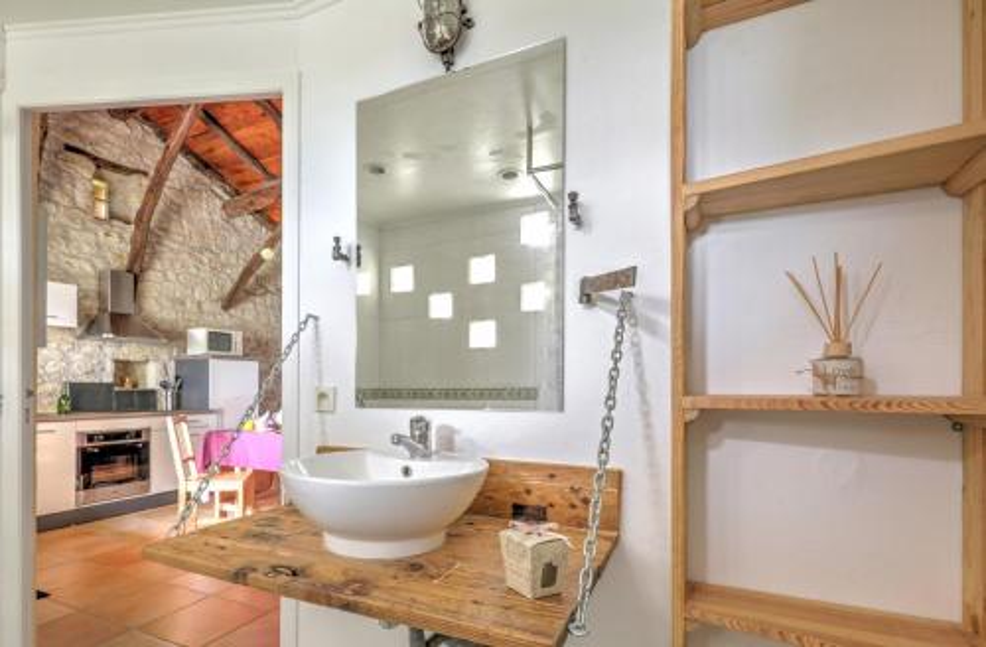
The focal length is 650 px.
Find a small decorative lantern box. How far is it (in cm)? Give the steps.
Position in the image: (535, 559)
Edges: (521, 521), (547, 594)
Apparent size = sqrt((547 - 521)^2 + (594 - 521)^2) = 77 px
True size: about 13.2 cm
Depth = focal length * true size / apparent size = 650 * 13.2 / 77 = 111.4 cm
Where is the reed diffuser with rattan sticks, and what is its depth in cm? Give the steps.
Position in the image: (835, 330)
Edges: (835, 255), (839, 393)
Apparent size = sqrt((839 - 835)^2 + (393 - 255)^2) = 138 px
True size: about 25.5 cm
Depth = focal length * true size / apparent size = 650 * 25.5 / 138 = 120.1 cm
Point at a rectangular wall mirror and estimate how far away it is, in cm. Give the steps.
Position in the image: (464, 239)
Edges: (448, 405), (480, 66)
Apparent size = sqrt((480 - 448)^2 + (405 - 66)^2) = 341 px
True size: about 91.0 cm
Depth = focal length * true size / apparent size = 650 * 91.0 / 341 = 173.5 cm
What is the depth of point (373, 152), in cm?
185.9
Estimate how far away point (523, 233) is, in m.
1.635
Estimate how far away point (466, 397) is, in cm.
169.0
